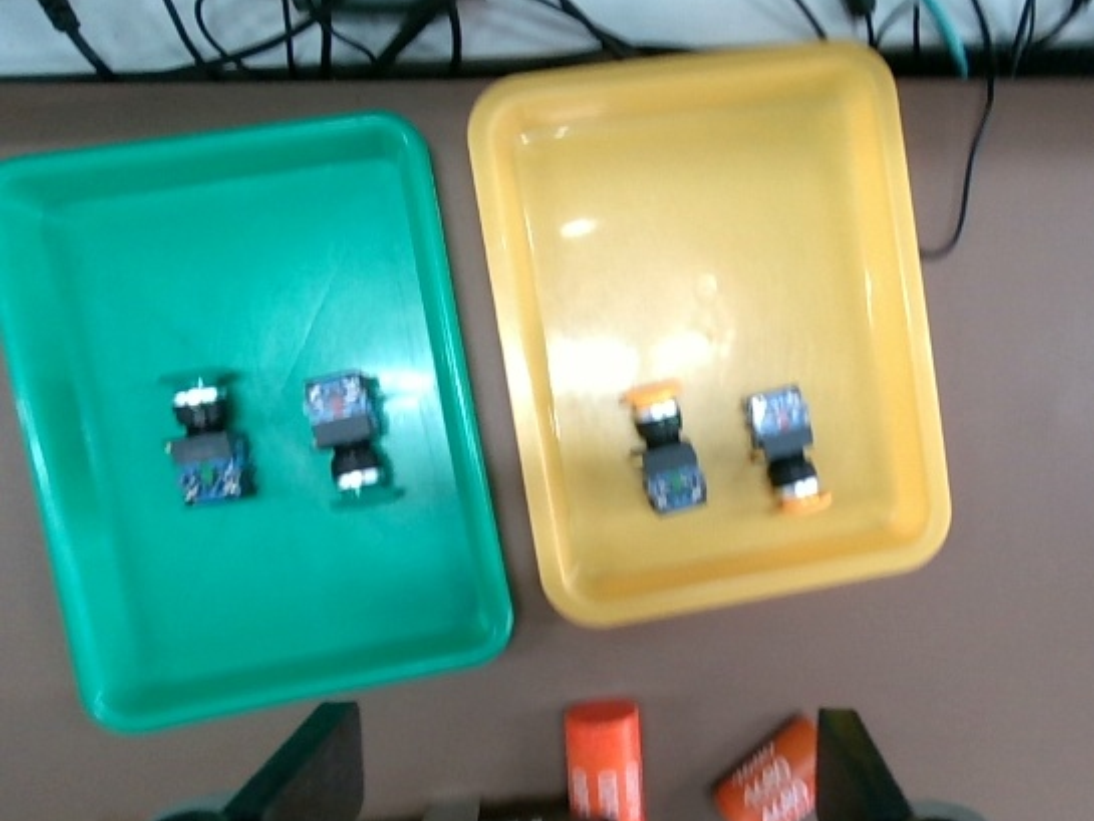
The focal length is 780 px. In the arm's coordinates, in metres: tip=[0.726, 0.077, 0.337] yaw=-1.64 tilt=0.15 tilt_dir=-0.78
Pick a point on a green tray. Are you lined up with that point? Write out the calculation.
Green tray: pixel (274, 255)
Going straight down, the gripper lands at: (573, 539)
Gap right in the picture: about -0.180 m
Gap up in the picture: about 0.180 m
Picture right, in the arm's axes = (cos(yaw), sin(yaw)) = (cos(-1.64), sin(-1.64)) = (-0.069, -0.998)
Picture up, in the arm's axes = (-sin(yaw), cos(yaw)) = (0.998, -0.069)
Move = gap right * picture right + gap up * picture up = -0.180 * (-0.069, -0.998) + 0.180 * (0.998, -0.069) = (0.192, 0.167) m
Goal = tip + move = (0.726, 0.077) + (0.192, 0.167) = (0.918, 0.244) m
Distance to move = sqrt(0.192^2 + 0.167^2) = 0.254 m
Lined up (within 0.02 m)? 0.254 >= 0.02, so no
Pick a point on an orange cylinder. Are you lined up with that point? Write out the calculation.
Orange cylinder: pixel (605, 733)
Going straight down, the gripper lands at: (573, 539)
Gap right in the picture: about 0.017 m
Gap up in the picture: about -0.116 m
Picture right, in the arm's axes = (cos(yaw), sin(yaw)) = (cos(-1.64), sin(-1.64)) = (-0.069, -0.998)
Picture up, in the arm's axes = (-sin(yaw), cos(yaw)) = (0.998, -0.069)
Move = gap right * picture right + gap up * picture up = 0.017 * (-0.069, -0.998) + (-0.116) * (0.998, -0.069) = (-0.117, -0.009) m
Goal = tip + move = (0.726, 0.077) + (-0.117, -0.009) = (0.609, 0.068) m
Distance to move = sqrt((-0.117)^2 + (-0.009)^2) = 0.117 m
Lined up (within 0.02 m)? 0.117 >= 0.02, so no
